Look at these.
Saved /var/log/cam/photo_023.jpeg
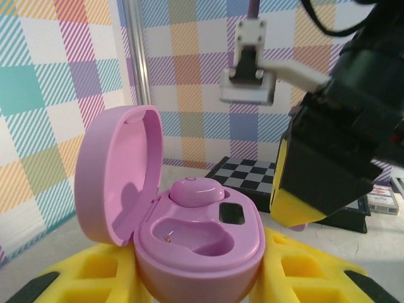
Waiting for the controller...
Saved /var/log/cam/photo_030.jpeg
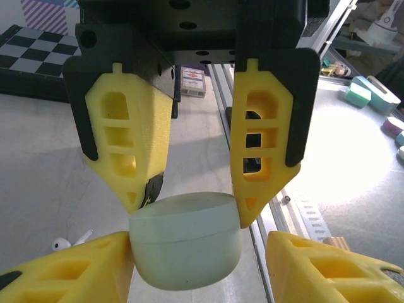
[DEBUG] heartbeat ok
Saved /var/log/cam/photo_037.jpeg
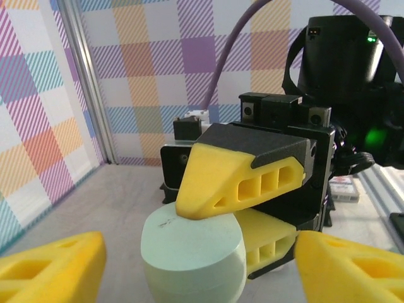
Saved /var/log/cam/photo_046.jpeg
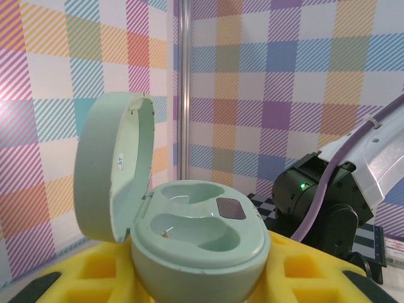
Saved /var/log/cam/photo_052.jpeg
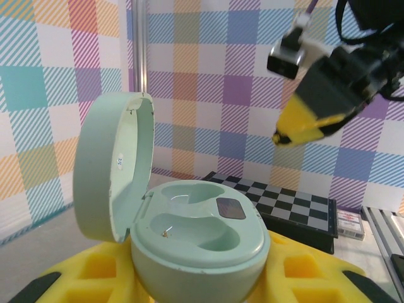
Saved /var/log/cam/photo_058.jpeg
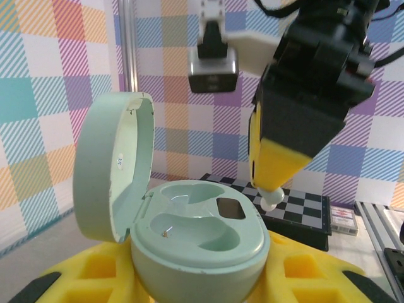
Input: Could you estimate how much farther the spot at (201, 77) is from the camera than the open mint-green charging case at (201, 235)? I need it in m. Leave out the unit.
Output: 0.125
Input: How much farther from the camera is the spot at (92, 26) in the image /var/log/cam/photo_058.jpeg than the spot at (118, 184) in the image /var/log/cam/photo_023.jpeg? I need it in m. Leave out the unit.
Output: 0.602
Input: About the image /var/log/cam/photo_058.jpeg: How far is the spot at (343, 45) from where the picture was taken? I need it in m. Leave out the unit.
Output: 0.149
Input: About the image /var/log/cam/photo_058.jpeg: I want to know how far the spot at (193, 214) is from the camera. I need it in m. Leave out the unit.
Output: 0.083
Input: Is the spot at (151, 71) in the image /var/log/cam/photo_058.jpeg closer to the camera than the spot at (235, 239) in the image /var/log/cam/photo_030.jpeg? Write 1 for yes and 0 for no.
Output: 0
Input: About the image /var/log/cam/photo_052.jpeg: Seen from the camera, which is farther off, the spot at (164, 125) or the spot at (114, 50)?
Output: spot at (164, 125)
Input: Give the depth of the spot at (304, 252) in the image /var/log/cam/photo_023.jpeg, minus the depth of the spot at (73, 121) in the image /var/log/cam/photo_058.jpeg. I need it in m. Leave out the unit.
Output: -0.592
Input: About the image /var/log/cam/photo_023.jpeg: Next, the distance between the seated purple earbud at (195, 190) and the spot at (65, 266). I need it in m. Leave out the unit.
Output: 0.045
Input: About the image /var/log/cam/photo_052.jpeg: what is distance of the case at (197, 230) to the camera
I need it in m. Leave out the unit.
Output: 0.080
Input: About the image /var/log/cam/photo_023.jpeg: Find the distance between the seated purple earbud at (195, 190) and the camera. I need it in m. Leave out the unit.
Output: 0.090
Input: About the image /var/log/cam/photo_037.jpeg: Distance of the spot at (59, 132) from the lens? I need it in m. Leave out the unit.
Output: 0.652
